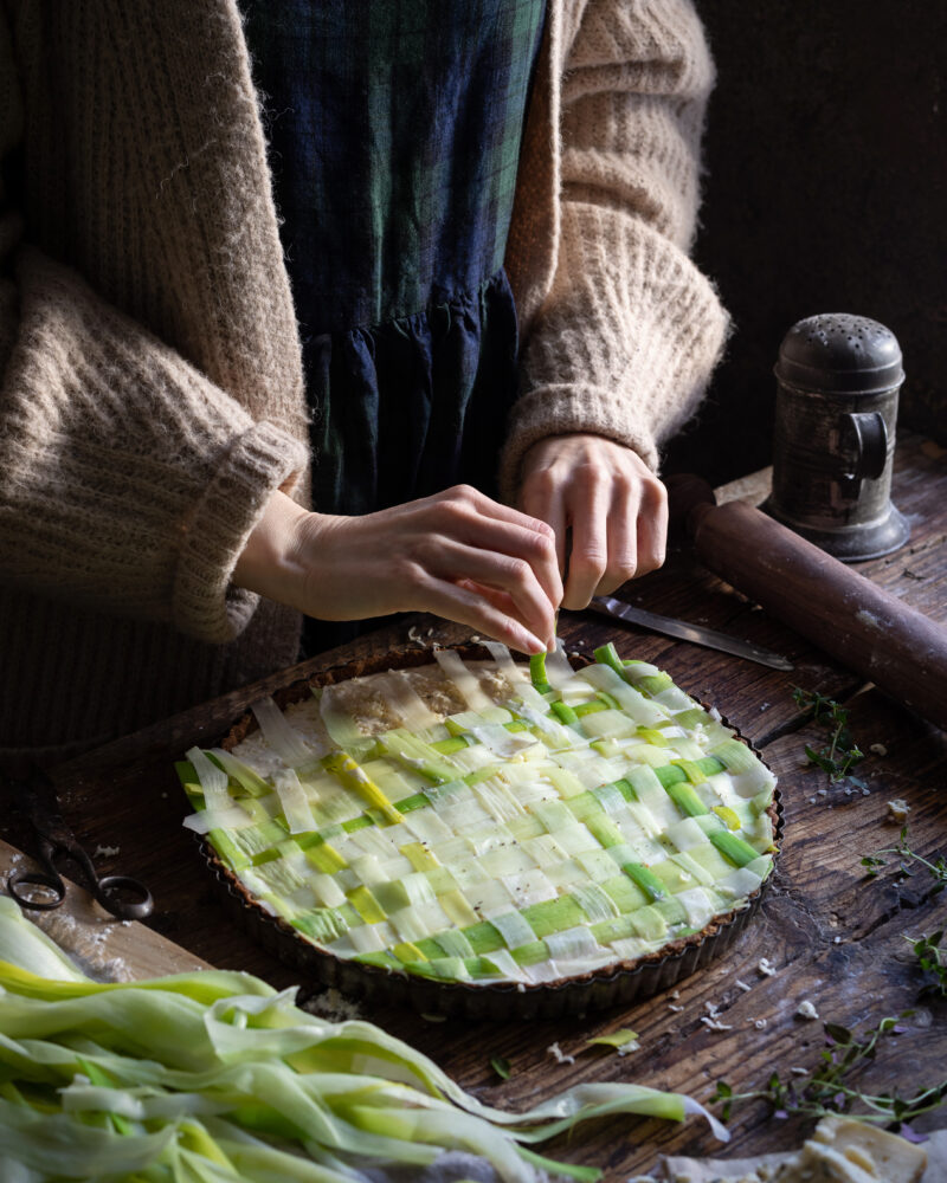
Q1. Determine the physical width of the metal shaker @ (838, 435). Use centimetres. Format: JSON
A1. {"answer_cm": 6.3}

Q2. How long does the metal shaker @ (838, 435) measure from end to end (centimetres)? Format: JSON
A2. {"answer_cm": 13.1}

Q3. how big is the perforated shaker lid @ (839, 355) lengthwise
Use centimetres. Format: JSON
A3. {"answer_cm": 6.3}

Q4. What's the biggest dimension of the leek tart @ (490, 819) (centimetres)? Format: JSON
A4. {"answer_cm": 24.7}

